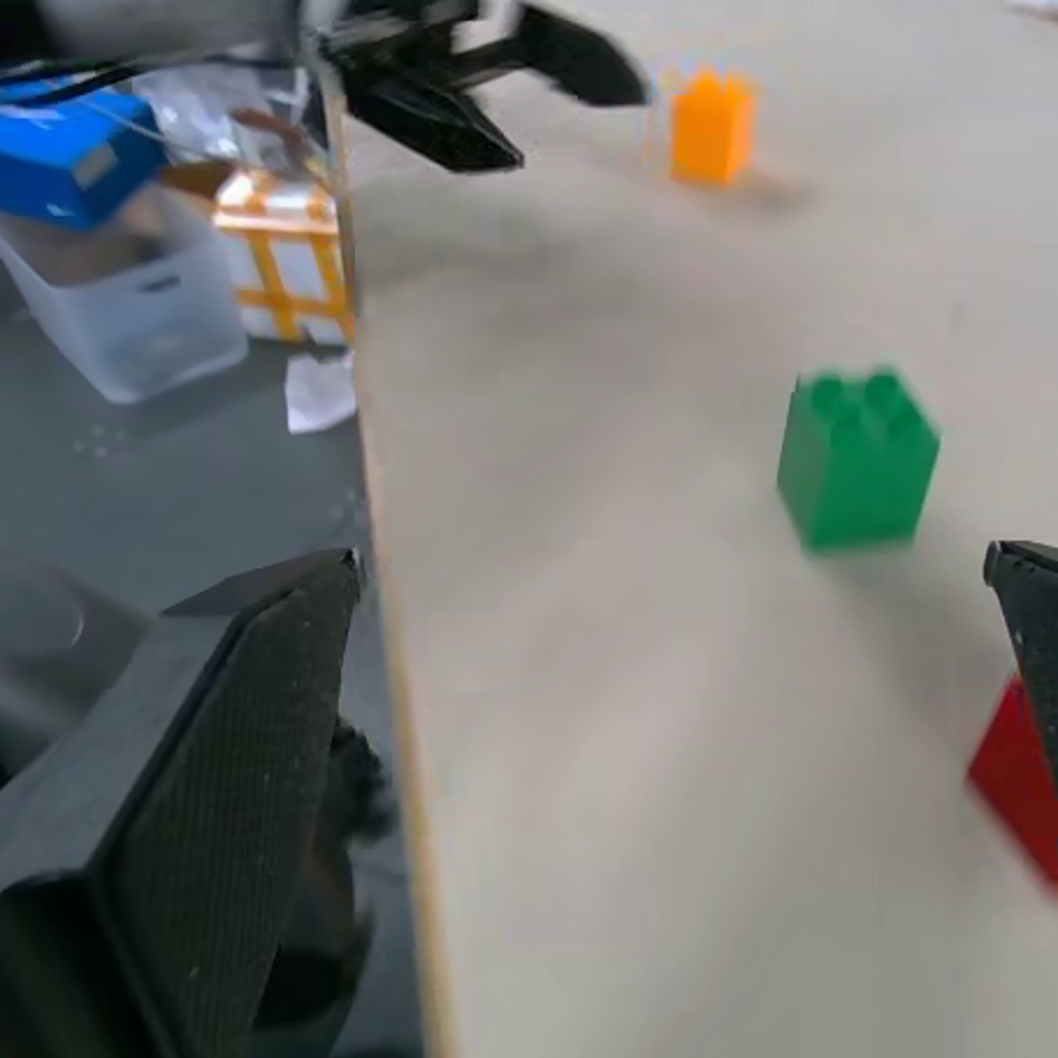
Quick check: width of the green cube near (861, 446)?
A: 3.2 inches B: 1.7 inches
B
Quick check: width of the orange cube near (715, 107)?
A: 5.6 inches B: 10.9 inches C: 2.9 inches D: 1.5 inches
D
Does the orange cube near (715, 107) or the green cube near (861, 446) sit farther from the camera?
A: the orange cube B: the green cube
A
